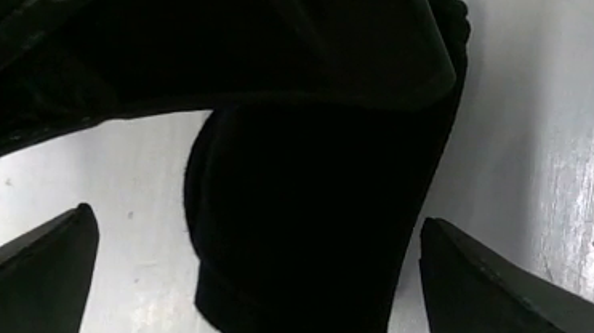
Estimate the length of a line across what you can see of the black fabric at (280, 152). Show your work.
True size ≈ 6.7 cm
Endpoints: (203, 128), (423, 197)
Size in pixels = √((423 − 203)² + (197 − 128)²) = 231 px
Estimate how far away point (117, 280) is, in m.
0.21
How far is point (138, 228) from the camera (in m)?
0.21
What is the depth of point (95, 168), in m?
0.21
